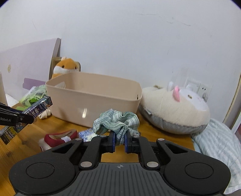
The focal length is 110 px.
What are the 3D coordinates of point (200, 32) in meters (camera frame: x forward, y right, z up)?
(0.376, 0.414, 0.379)

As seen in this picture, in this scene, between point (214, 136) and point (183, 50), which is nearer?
point (214, 136)

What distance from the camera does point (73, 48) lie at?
57.8 cm

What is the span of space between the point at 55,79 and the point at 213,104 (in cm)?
81.3

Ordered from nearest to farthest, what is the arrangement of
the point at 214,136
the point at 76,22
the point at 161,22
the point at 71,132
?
the point at 71,132, the point at 214,136, the point at 161,22, the point at 76,22

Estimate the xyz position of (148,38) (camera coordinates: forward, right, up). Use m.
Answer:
(0.473, 0.137, 0.332)

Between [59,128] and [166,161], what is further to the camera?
[59,128]

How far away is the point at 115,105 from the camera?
0.870 ft

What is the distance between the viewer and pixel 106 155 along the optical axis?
0.825ft

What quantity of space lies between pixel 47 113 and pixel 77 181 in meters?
0.360

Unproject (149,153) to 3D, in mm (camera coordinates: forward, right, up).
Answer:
(70, 20, -32)

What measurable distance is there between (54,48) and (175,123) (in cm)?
74.7

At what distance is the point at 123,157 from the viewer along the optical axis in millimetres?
252

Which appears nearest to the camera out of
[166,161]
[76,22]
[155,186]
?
[155,186]

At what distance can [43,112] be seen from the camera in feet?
1.022

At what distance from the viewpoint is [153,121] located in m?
0.352

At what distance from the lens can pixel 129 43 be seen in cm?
50.6

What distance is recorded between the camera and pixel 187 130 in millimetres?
291

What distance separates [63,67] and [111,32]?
0.311 meters

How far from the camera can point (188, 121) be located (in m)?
0.278

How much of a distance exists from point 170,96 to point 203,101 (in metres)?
0.159

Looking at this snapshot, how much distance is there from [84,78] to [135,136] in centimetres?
41.0
